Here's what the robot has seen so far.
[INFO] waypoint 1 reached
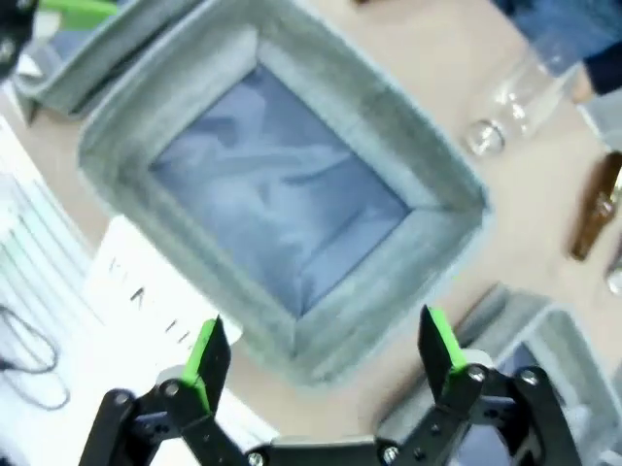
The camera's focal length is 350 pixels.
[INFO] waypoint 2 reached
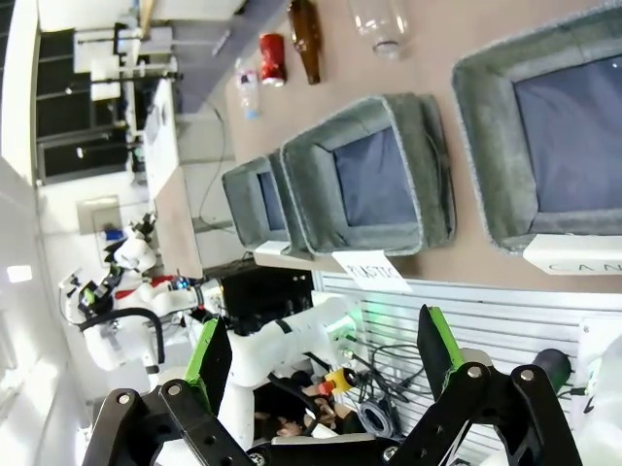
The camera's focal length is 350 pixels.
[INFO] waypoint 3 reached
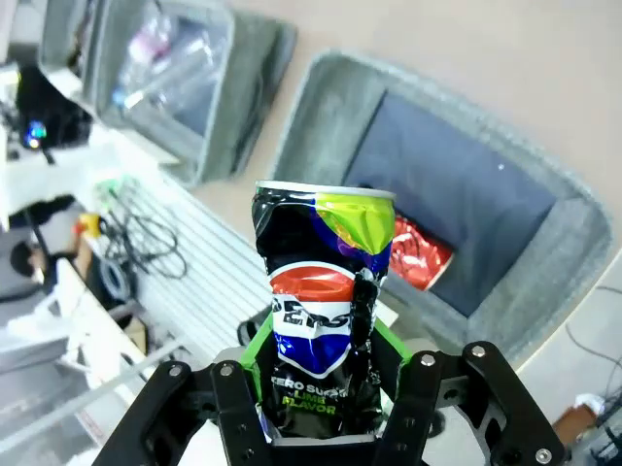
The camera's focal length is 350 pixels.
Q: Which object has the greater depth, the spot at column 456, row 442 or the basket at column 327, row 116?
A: The spot at column 456, row 442.
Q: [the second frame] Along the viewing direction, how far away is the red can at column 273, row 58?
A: 75.0 centimeters.
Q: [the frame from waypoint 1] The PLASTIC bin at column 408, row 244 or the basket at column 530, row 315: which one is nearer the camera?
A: The basket.
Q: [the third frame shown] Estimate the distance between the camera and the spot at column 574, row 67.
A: 24.2 centimeters.
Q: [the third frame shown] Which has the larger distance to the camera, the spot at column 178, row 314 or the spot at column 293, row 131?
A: The spot at column 178, row 314.
